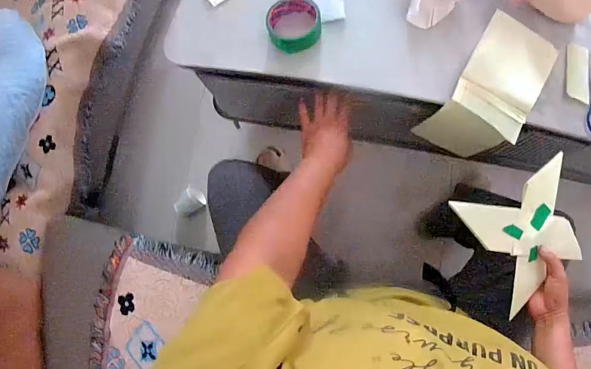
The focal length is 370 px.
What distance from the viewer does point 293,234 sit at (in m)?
0.426

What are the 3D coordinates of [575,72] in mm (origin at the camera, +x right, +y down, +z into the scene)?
(507, -212, 515)

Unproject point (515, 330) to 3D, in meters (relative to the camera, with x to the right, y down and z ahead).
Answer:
(0.324, 0.228, 0.458)

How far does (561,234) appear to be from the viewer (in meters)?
0.443

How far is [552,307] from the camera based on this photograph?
16.70 inches

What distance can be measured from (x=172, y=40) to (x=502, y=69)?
576 mm

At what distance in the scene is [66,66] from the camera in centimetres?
75.6

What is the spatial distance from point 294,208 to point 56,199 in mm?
714

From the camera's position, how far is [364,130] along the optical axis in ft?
1.996

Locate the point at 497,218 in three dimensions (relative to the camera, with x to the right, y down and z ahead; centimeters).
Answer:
(27.7, 4.9, 45.6)

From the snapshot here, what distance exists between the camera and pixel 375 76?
0.564 m

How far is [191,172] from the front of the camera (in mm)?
1165

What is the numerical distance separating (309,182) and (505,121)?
1.060 feet

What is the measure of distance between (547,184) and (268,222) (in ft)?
1.313

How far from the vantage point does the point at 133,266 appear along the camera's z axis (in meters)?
0.649

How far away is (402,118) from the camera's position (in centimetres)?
59.0
